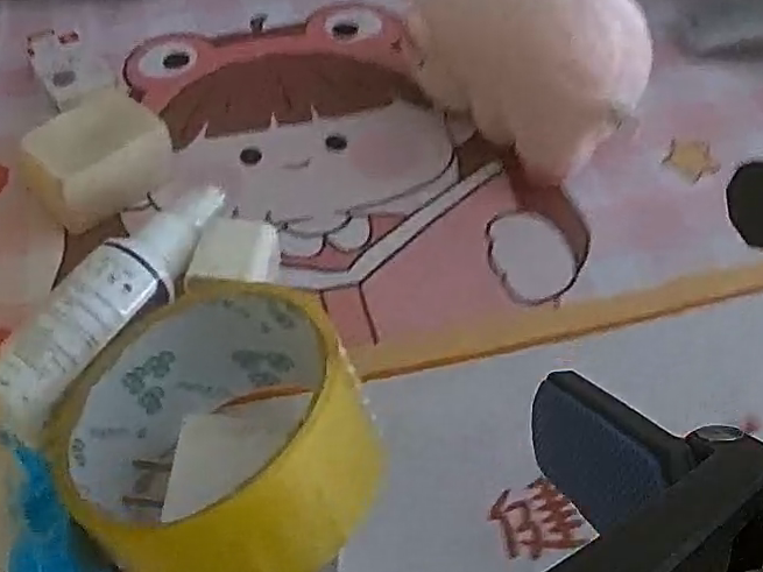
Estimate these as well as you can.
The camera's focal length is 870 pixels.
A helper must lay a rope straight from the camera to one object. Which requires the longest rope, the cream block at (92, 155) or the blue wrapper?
The cream block.
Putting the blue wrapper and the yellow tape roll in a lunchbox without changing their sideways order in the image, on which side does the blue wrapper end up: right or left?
Left.
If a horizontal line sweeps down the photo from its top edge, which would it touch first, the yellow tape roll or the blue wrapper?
The yellow tape roll.
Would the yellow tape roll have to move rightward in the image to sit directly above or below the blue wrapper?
No.
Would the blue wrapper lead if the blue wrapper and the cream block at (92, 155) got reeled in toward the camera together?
Yes.
